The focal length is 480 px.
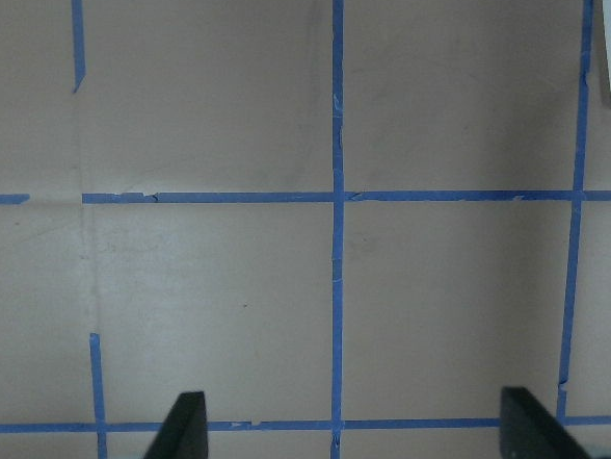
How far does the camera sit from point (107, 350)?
49.6 centimetres

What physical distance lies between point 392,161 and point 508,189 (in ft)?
0.389

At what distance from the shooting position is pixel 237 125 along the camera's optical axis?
0.463m

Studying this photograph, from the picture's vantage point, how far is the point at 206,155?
467mm

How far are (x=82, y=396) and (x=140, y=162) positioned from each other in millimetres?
248

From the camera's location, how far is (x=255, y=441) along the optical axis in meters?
0.510

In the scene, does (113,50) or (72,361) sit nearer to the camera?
(113,50)

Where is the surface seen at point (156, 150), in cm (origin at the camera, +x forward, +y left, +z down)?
(46.7, 14.3, -7.6)

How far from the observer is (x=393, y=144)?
1.529 feet

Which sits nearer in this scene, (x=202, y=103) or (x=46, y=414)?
(x=202, y=103)

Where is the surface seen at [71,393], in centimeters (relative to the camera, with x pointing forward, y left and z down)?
(50.2, 24.1, 16.9)

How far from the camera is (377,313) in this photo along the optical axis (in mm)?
490

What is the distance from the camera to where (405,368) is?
0.499m

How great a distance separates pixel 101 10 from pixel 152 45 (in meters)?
0.055

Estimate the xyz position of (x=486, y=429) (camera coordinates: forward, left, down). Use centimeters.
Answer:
(50.8, -19.2, 21.1)

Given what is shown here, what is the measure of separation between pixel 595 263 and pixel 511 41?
236 millimetres

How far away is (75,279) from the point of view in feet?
1.592

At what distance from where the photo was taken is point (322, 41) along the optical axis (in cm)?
45.2

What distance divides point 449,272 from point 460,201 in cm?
7.2

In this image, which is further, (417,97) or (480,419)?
(480,419)

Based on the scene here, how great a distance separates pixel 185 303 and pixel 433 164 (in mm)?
282
